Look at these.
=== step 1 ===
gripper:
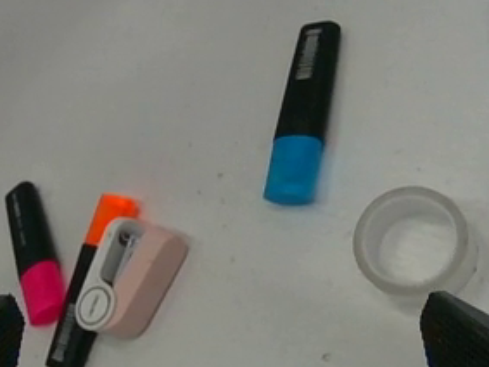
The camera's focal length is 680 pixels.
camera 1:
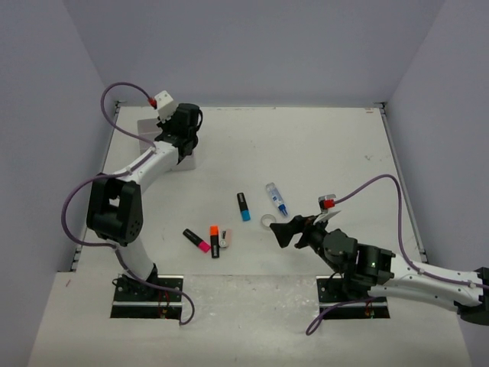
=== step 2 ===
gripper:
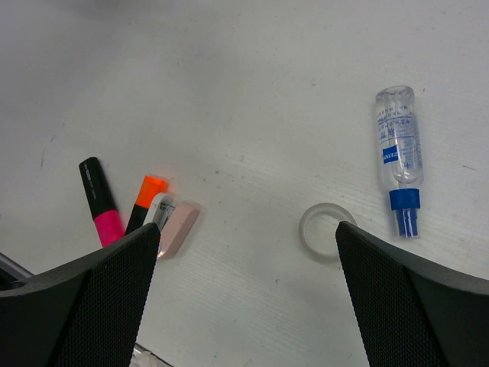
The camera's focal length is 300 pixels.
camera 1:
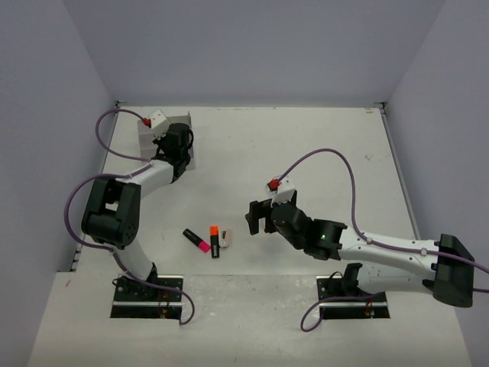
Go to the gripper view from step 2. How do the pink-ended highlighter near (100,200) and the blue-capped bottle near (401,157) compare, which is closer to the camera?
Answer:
The blue-capped bottle.
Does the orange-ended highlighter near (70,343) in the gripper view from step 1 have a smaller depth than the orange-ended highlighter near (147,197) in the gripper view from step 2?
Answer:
No.
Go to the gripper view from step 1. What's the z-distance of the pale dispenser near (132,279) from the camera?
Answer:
~357 mm.
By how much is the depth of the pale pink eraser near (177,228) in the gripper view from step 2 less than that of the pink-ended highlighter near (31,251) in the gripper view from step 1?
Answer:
132 mm.
